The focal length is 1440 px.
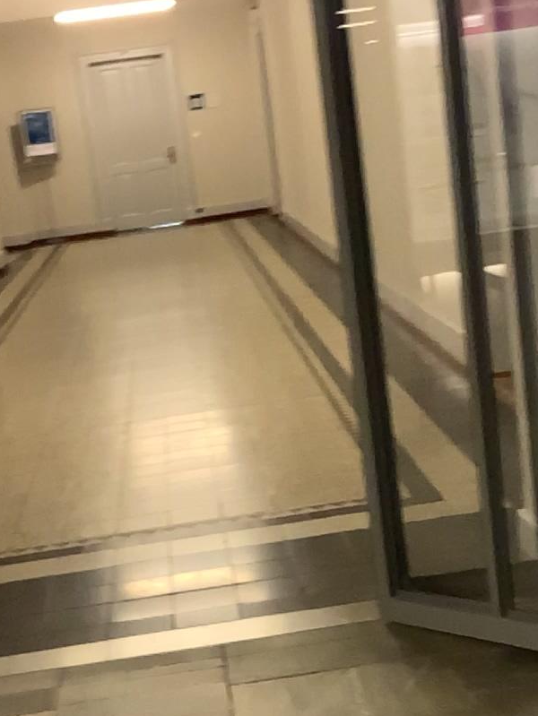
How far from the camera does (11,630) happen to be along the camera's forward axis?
433cm

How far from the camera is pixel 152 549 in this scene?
4850 mm

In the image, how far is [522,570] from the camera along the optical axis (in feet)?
12.4

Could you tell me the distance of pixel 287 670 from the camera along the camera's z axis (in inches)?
148

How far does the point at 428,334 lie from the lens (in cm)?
463

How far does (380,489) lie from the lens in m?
3.98
